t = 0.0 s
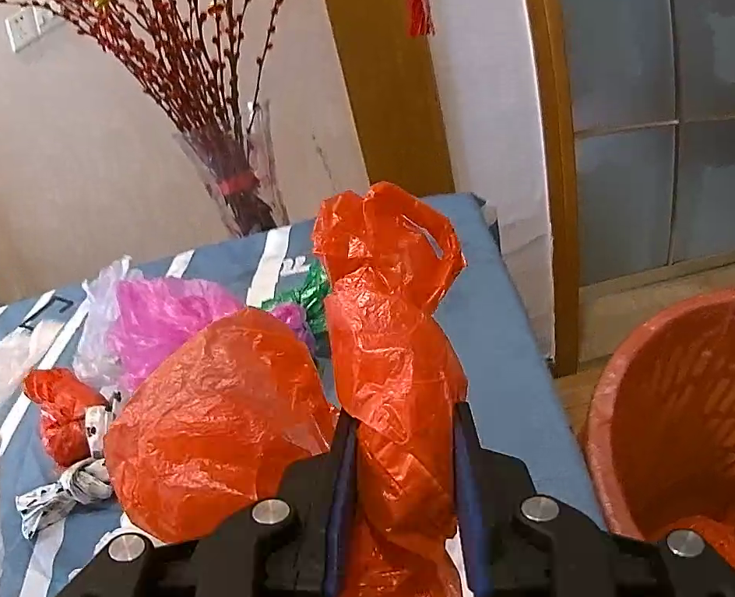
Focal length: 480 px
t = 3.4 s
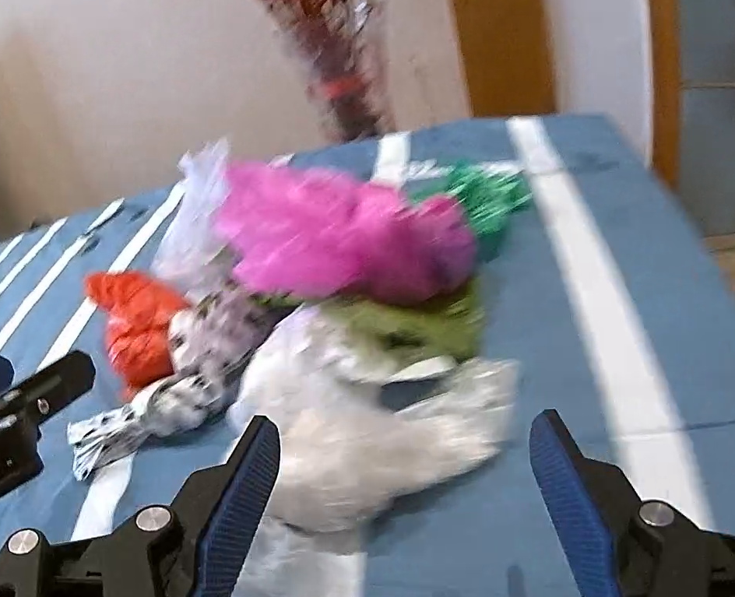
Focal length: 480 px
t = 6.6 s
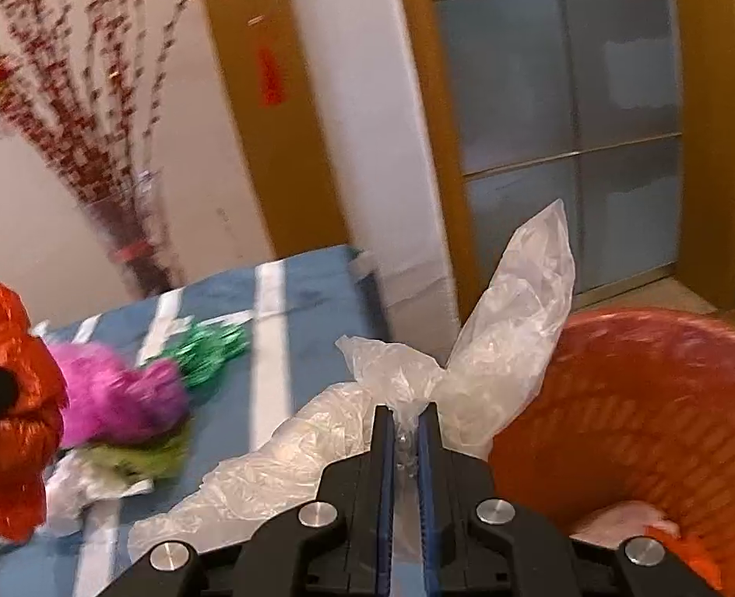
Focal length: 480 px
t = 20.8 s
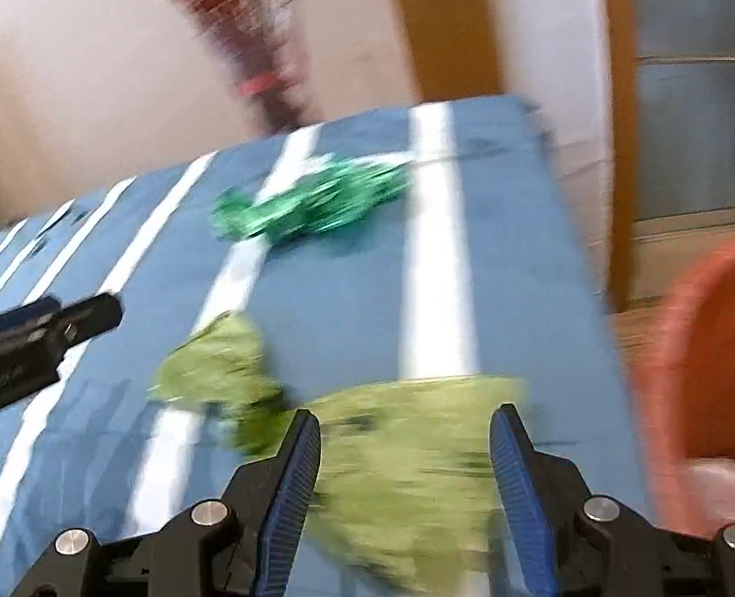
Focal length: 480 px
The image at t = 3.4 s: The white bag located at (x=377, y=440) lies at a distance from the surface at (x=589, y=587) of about 4.4 inches.
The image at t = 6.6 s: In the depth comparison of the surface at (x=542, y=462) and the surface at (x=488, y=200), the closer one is the surface at (x=542, y=462).
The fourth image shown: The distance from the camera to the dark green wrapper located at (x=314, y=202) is 12.7 inches.
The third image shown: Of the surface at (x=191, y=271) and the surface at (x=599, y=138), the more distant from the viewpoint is the surface at (x=599, y=138).
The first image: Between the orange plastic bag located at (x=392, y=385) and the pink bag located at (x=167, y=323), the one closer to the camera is the orange plastic bag.
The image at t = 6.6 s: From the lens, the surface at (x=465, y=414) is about 4.4 inches away.
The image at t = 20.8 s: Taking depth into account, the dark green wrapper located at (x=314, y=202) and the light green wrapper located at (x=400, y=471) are 8.3 inches apart.
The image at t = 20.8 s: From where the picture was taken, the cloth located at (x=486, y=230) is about 11.0 inches away.
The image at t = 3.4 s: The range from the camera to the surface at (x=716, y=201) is 45.3 inches.
